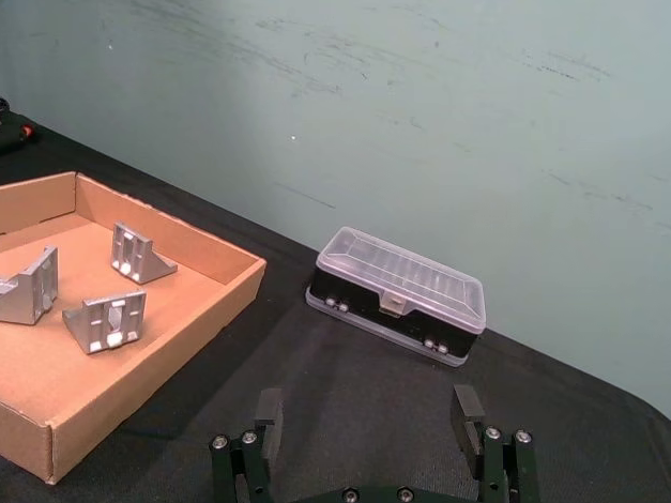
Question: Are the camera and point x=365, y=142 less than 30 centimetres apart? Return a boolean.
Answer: False

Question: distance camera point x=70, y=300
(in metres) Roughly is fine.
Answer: About 0.29 metres.

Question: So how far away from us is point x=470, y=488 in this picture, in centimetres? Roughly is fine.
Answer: I'd say 27 centimetres.

